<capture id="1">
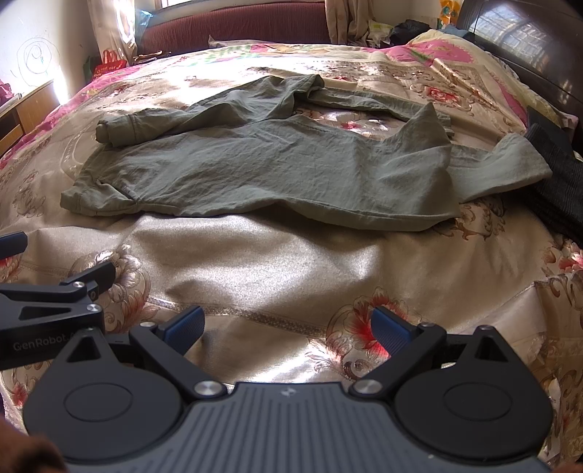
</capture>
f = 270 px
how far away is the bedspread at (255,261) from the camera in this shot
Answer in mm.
Its depth is about 193 millimetres.
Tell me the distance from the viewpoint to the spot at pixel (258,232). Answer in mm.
Looks like 209 millimetres.
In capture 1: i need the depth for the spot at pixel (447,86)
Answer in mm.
555 millimetres from the camera.
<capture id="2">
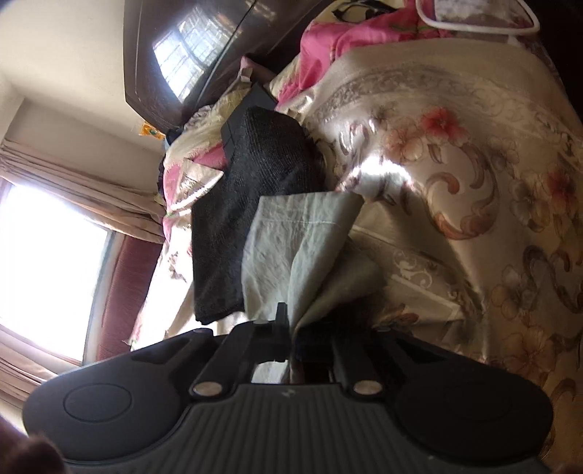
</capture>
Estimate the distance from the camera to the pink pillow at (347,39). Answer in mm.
195 millimetres or so.
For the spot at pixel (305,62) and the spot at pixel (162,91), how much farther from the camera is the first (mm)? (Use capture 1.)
123 millimetres.
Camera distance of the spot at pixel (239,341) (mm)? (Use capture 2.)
81 millimetres.
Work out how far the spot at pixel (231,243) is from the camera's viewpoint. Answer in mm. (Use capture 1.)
Around 203 millimetres.
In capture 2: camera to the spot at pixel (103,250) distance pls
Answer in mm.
It's 2070 millimetres away.
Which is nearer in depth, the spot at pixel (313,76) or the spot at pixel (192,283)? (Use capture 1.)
The spot at pixel (192,283), I think.
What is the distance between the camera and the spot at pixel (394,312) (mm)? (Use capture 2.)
It's 122 millimetres away.
